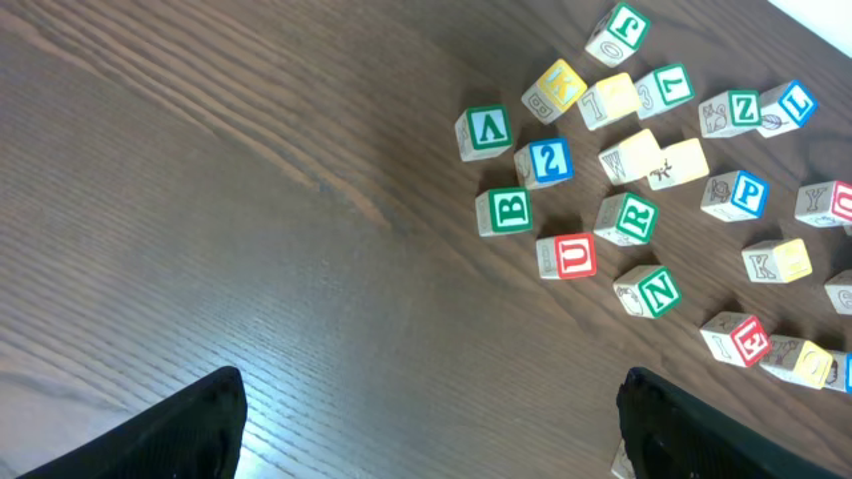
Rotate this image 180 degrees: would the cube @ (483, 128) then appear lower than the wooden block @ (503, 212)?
yes
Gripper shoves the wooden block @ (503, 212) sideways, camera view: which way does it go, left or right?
right
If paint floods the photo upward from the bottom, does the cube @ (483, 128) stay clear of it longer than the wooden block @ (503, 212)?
yes
